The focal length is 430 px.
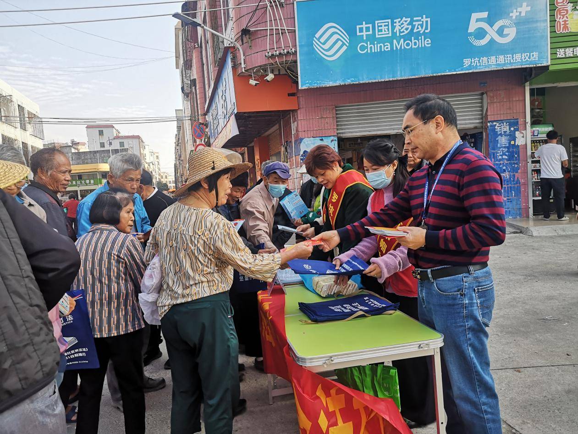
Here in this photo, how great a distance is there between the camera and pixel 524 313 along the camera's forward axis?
4758mm

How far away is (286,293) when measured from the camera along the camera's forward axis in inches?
130

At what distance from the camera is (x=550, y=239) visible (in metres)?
8.35

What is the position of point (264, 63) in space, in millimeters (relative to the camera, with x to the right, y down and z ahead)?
(-565, -3574, 10094)

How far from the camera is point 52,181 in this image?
3.82m

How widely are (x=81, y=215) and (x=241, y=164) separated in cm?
184

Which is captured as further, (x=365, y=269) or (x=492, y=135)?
(x=492, y=135)

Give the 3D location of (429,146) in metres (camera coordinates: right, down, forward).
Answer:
(0.70, -0.35, 2.17)

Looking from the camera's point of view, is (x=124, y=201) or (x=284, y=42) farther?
(x=284, y=42)

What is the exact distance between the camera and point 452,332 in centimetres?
210

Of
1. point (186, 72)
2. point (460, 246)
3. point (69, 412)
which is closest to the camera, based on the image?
point (460, 246)

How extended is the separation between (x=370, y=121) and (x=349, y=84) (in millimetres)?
1083

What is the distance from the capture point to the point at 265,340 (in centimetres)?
342

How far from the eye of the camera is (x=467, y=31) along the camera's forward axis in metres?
9.57

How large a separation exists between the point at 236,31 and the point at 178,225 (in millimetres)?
9516

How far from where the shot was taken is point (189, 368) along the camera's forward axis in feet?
8.45

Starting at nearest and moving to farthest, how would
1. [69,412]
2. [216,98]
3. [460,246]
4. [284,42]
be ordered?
[460,246]
[69,412]
[284,42]
[216,98]

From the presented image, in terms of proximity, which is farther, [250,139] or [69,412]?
[250,139]

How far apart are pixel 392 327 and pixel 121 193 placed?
2.07m

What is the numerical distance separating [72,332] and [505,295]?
493 centimetres

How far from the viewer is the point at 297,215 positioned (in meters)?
4.37

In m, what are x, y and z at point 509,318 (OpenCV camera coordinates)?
(2.38, 1.09, 4.67)

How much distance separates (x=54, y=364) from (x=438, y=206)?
174 cm
